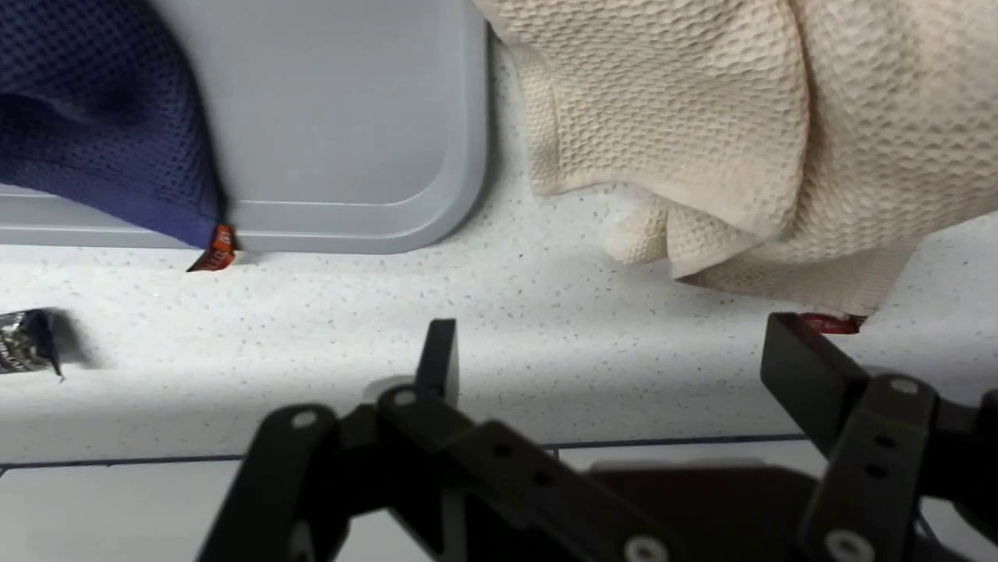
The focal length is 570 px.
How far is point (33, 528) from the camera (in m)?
0.381
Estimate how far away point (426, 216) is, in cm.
27.9
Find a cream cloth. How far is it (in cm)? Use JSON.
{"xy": [702, 117], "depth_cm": 22.3}
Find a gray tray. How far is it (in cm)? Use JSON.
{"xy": [336, 101], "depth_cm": 25.9}
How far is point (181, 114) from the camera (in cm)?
25.3
